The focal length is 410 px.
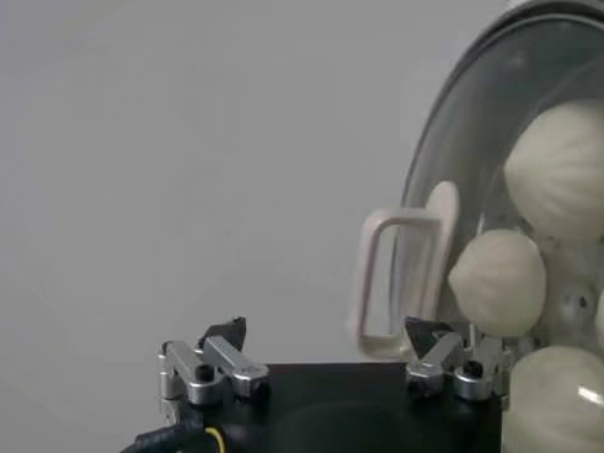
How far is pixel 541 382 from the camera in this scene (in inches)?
8.38

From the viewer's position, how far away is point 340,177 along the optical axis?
531 mm

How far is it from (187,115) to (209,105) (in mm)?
31

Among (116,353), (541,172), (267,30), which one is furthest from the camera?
(116,353)

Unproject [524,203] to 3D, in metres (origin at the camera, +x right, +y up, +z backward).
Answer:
(0.130, 0.013, -0.233)

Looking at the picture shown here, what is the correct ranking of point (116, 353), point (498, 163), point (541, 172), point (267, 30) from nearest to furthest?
point (541, 172) < point (498, 163) < point (267, 30) < point (116, 353)

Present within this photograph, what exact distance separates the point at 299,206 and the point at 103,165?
0.845 feet

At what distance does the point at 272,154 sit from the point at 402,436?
1.424 ft

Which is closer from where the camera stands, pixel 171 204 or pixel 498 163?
pixel 498 163

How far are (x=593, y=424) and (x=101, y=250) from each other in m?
0.531

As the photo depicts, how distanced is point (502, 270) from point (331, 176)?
29.3 cm

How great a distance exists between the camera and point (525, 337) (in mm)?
279

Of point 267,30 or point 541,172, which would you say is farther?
point 267,30

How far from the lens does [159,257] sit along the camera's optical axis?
53.2 cm

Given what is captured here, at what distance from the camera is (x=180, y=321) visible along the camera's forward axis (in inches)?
21.27

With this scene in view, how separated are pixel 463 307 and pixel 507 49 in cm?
17.6

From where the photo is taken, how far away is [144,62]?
510 millimetres

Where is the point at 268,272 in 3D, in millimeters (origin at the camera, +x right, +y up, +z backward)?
(-44, -61, -539)

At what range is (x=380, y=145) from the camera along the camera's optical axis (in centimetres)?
52.6

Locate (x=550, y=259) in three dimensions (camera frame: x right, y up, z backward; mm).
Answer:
(165, -22, -265)

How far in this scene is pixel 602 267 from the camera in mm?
224

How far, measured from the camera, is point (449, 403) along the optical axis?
148mm

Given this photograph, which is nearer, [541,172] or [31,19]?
[541,172]
